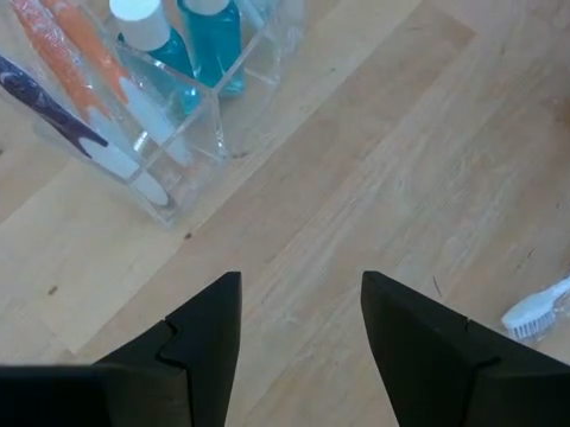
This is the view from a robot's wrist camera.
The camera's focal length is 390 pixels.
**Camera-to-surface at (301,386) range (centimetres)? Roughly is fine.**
21cm

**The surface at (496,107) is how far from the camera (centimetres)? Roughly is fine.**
28cm

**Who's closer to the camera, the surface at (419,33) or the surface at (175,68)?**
The surface at (175,68)

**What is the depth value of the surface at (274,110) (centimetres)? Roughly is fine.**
26cm

